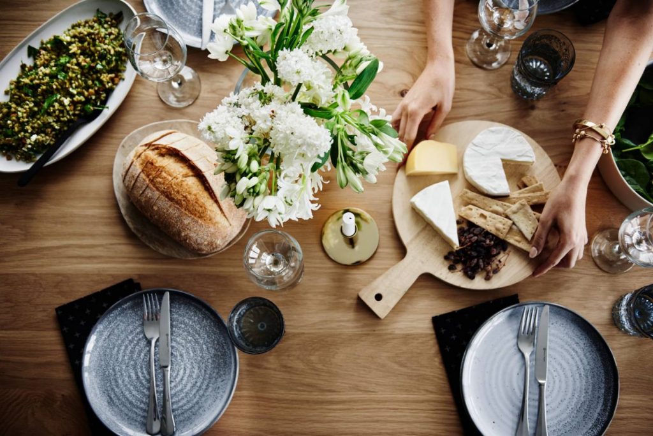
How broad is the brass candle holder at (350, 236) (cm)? 10.1
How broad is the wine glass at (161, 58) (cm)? 9.1
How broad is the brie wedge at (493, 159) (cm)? 12.0
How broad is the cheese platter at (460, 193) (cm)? 27.6
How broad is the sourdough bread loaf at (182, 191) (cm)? 14.5
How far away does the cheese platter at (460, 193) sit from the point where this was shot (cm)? 99.7
